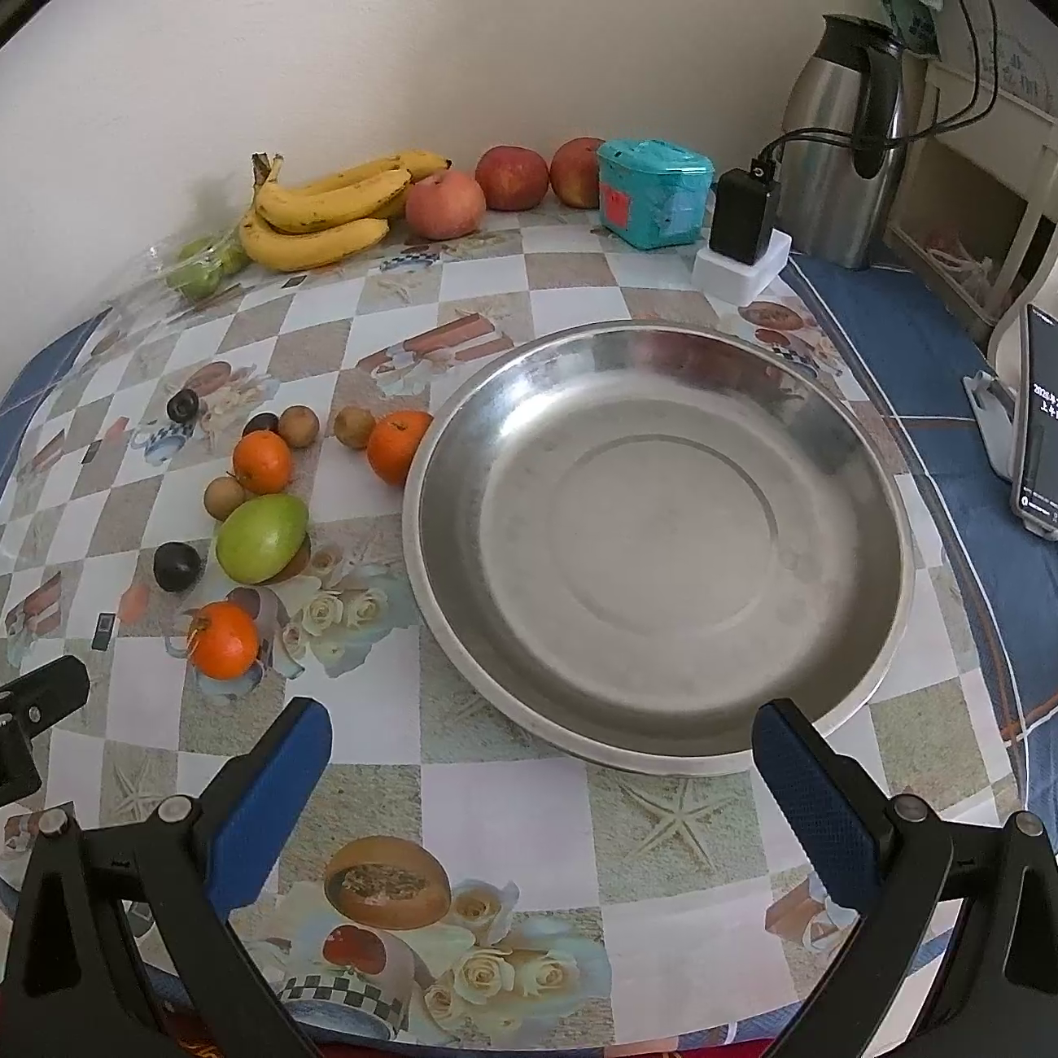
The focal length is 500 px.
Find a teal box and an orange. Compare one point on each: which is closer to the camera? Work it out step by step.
Teal box: at (655, 185), depth: about 30.2 cm
Orange: at (393, 442), depth: about 22.9 cm
Depths: 22.9 < 30.2
Closer: orange
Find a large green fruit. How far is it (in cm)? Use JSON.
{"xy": [262, 534], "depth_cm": 21.2}
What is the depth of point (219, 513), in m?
0.239
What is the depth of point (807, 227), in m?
0.354
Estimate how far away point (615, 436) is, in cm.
26.1
